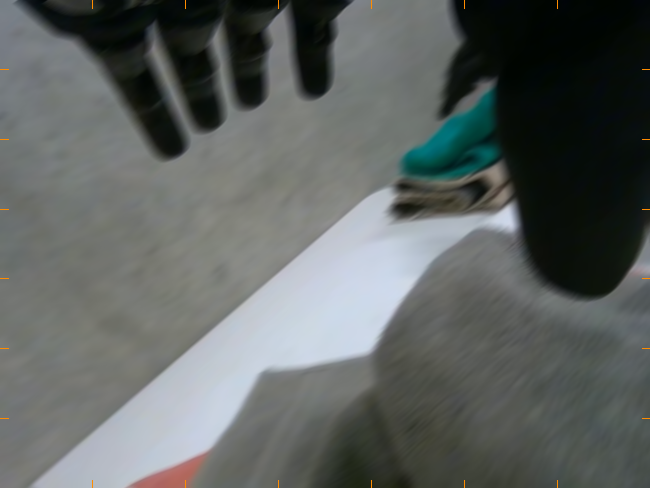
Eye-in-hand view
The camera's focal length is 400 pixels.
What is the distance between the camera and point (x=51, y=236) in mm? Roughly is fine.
555 millimeters.

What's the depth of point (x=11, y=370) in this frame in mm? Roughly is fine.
518 millimeters.

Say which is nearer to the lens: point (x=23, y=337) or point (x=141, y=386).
Point (x=23, y=337).

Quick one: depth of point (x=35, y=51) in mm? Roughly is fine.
557 millimeters.

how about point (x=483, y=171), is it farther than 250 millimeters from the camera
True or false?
True.

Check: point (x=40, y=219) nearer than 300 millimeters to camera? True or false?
False.

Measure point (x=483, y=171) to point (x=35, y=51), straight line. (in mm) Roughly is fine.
650 millimeters.

